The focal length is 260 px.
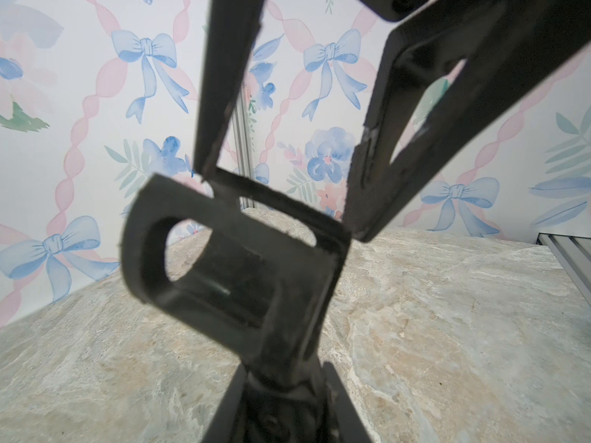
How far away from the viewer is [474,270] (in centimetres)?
41.6

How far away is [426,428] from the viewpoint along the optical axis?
0.21 meters

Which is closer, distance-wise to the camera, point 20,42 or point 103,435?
point 103,435

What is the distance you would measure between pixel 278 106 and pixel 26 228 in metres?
0.58

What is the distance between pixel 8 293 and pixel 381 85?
1.895 ft

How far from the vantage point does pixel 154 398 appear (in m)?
0.25

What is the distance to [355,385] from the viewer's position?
251 millimetres

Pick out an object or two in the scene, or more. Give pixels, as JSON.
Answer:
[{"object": "rod", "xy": [290, 345]}]

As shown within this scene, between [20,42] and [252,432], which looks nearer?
[252,432]

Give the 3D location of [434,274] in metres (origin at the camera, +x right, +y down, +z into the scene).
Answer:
(0.219, 0.079, 0.414)

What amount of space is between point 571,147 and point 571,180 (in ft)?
0.18

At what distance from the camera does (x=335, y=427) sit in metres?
0.07

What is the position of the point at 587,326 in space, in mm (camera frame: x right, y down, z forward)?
(334, 113, 305)

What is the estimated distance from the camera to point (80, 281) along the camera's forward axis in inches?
18.20

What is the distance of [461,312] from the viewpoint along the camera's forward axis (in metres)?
0.34

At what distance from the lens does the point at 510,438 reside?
0.21 meters

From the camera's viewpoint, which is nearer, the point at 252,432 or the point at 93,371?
the point at 252,432

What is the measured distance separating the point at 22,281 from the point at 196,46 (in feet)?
1.90
